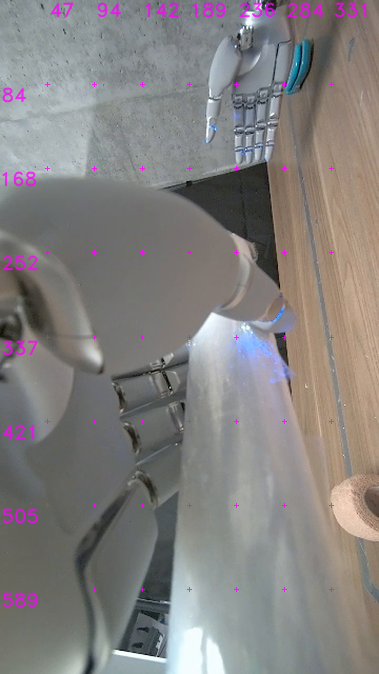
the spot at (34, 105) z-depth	836 millimeters
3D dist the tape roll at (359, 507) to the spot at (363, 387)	153 millimeters
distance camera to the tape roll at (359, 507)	259 millimeters
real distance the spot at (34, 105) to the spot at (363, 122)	1028 millimeters
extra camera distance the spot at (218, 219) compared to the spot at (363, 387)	662 millimeters
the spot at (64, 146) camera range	973 millimeters
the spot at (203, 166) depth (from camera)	1047 millimeters
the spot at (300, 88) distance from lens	533 millimeters
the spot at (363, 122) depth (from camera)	318 millimeters
